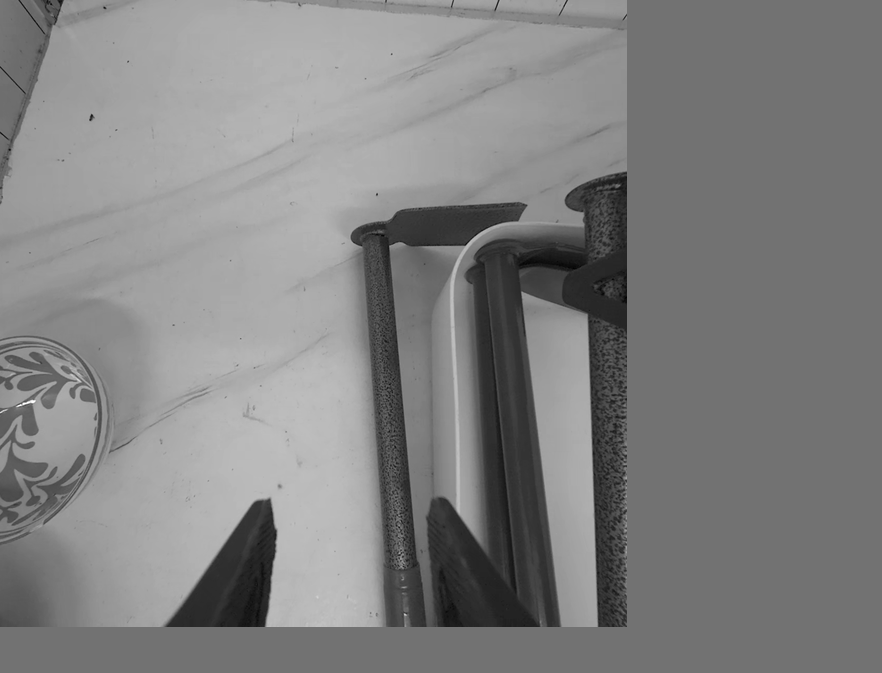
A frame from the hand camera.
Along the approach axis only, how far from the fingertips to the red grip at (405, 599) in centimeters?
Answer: Measured along the approach axis, the fingertips are short of the red grip at (405, 599) by 6.3 cm.
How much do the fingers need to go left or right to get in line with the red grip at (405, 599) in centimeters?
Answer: To be in line with the red grip at (405, 599), the fingertips should slide 4.6 cm to the right.
